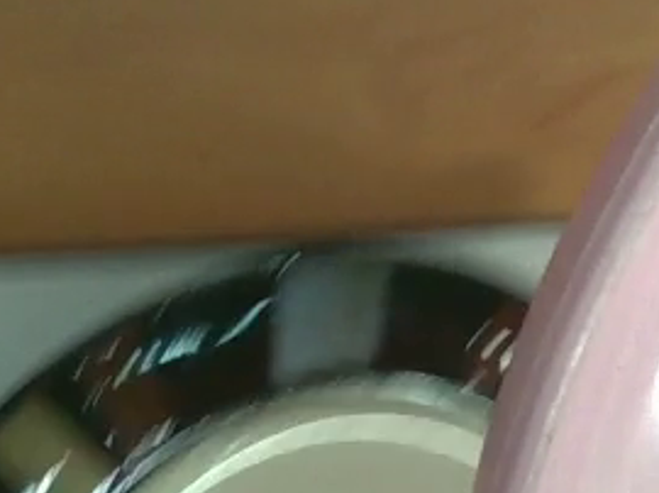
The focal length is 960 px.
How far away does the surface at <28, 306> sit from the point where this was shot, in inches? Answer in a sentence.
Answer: The estimated depth of the surface at <28, 306> from the camera is 8.1 inches.
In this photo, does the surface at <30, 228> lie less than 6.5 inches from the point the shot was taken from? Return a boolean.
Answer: false
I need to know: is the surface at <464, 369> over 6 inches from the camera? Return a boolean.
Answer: true
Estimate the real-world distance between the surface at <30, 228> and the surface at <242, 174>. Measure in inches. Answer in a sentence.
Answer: The real-world distance between the surface at <30, 228> and the surface at <242, 174> is approximately 2.1 inches.
